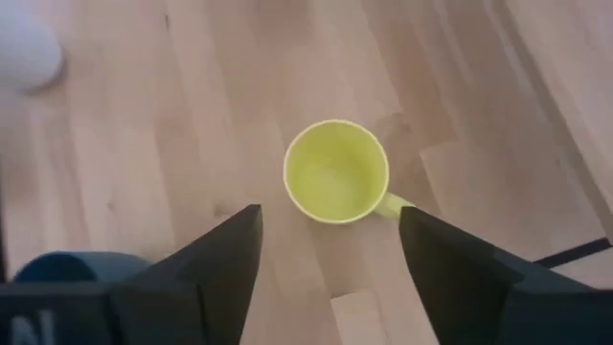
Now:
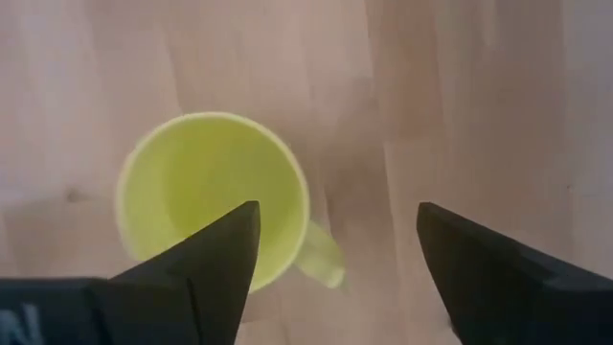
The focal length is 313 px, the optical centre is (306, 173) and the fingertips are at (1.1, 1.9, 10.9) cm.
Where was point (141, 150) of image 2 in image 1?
[288, 156]
